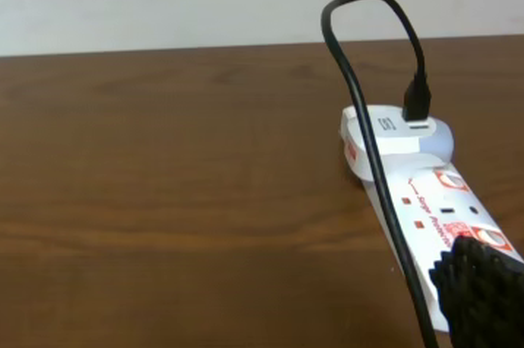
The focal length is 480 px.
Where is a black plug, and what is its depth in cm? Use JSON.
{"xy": [417, 101], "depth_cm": 32.9}
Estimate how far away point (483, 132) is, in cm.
41.7
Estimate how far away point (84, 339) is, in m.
0.27
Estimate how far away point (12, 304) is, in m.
0.29
